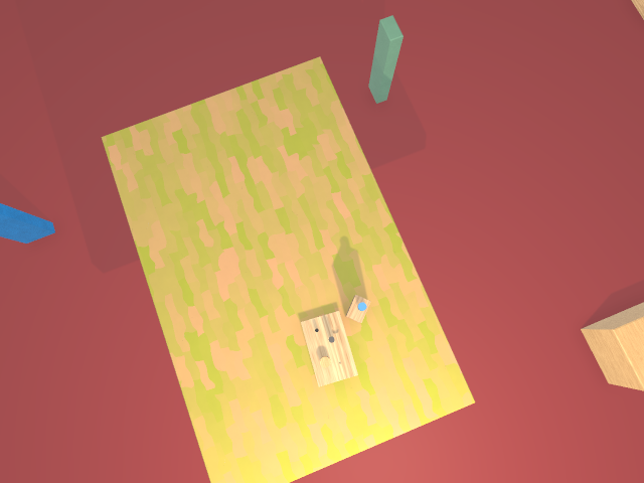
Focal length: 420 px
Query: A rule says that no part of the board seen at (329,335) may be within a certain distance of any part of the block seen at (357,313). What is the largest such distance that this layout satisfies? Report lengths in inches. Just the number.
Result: 0.5
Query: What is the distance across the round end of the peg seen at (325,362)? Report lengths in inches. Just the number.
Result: 1.1
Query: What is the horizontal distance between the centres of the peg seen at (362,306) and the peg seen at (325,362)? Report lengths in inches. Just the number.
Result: 6.7
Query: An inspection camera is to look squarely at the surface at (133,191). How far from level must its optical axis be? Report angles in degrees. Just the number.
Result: 90
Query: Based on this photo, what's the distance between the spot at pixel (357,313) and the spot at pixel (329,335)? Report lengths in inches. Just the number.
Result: 4.3
